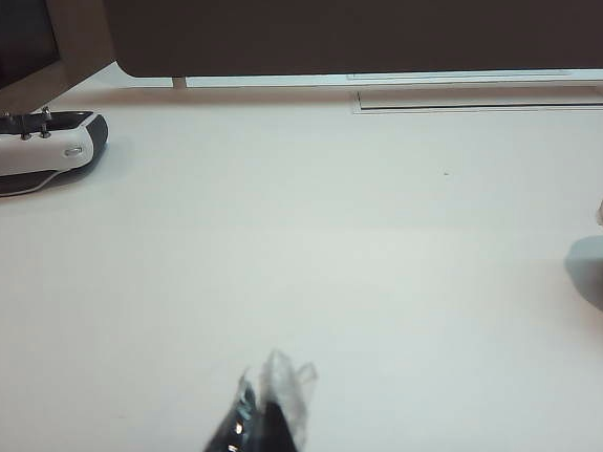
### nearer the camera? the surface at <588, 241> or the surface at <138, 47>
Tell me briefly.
The surface at <588, 241>, by the look of it.

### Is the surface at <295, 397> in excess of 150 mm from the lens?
Yep.

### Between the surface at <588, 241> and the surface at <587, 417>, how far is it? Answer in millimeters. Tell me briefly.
It's about 190 mm.

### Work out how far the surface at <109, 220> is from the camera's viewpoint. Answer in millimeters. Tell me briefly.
About 460 mm from the camera.

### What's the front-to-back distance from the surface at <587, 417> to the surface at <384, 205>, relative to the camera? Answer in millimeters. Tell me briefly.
Something like 207 mm.

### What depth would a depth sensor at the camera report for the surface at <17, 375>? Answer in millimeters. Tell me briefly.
I'd estimate 299 mm.

